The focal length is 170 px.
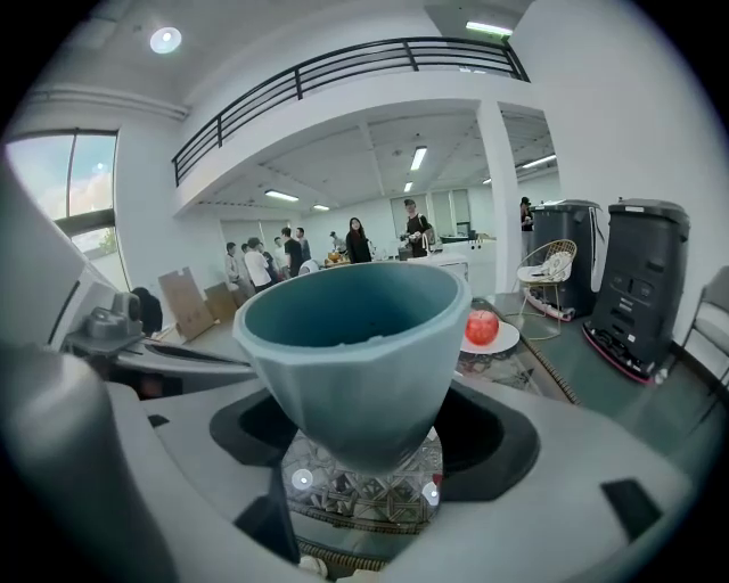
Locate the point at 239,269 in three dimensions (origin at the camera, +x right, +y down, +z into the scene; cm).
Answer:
(-294.3, -50.9, 347.4)

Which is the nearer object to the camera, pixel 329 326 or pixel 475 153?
pixel 329 326

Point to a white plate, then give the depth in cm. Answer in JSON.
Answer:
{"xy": [502, 341], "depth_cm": 32.4}

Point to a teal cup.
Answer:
[355,359]

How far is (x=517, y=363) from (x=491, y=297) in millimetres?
2002

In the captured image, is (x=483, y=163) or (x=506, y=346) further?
(x=483, y=163)

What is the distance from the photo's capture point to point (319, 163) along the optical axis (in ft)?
9.376

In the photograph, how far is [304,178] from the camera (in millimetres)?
3378

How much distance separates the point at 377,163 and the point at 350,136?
1.153m

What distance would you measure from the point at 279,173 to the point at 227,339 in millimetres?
3222

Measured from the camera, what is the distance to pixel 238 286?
3498 millimetres

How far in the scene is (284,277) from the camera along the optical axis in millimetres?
4860

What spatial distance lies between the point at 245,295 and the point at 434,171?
6011mm

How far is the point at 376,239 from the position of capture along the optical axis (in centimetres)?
604.9

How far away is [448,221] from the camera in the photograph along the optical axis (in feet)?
19.016

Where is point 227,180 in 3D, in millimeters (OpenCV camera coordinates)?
(-2528, -2015, 2304)

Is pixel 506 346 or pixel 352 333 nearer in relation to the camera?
pixel 352 333

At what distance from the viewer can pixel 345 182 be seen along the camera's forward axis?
416.6 centimetres

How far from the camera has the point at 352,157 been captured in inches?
113.70
